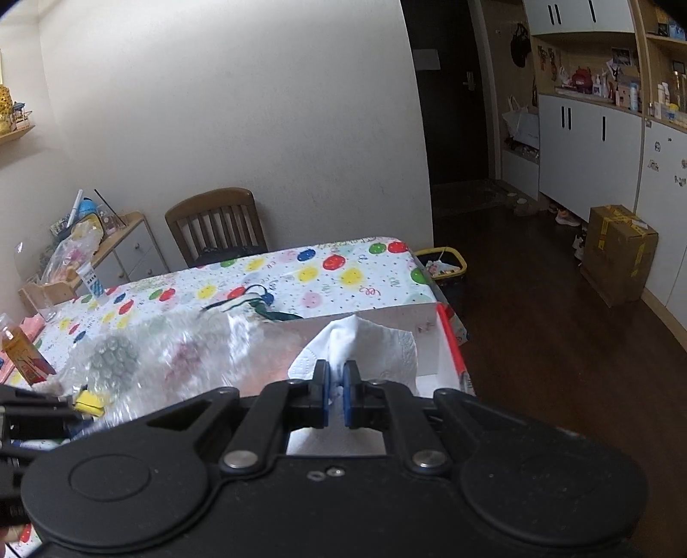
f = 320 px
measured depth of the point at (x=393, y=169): 1.3m
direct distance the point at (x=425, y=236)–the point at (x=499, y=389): 0.8m
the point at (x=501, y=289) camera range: 1.6m
